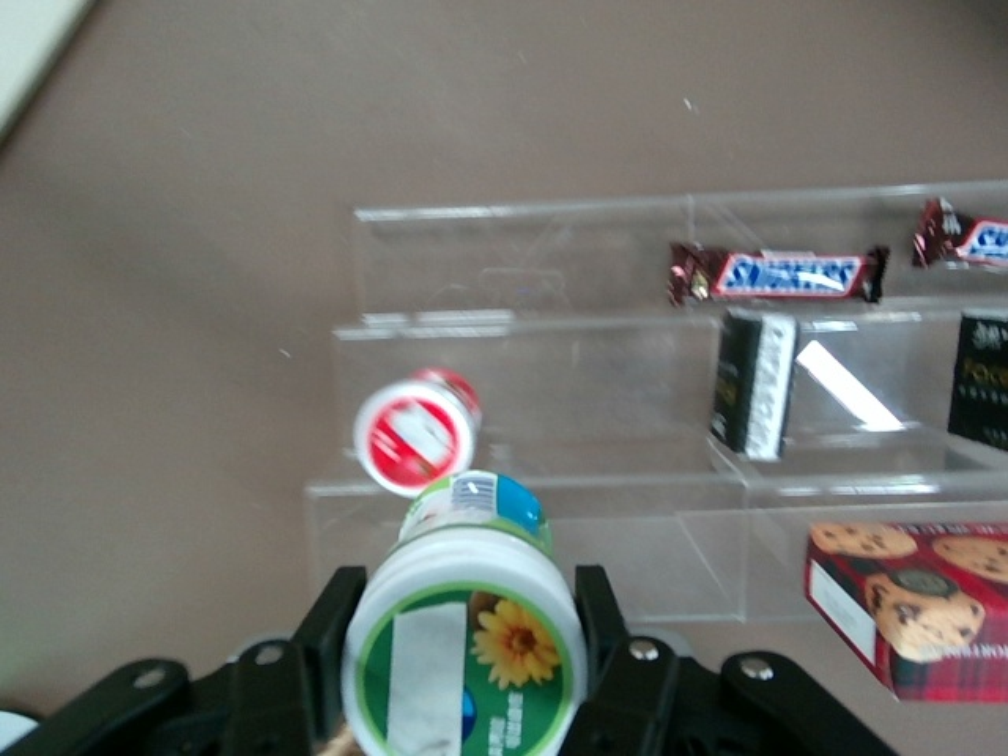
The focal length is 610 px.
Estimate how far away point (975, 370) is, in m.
0.34
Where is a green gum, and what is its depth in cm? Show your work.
Location: (466, 637)
Edges: (355, 613), (577, 613)
Size in pixels = 577 - 355 = 222 px
Real size ~ 4.7 cm
Distance = focal length * real size / size in pixels = 610 * 4.7 / 222 = 12.9 cm
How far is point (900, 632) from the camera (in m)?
0.24
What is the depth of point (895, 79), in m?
0.42
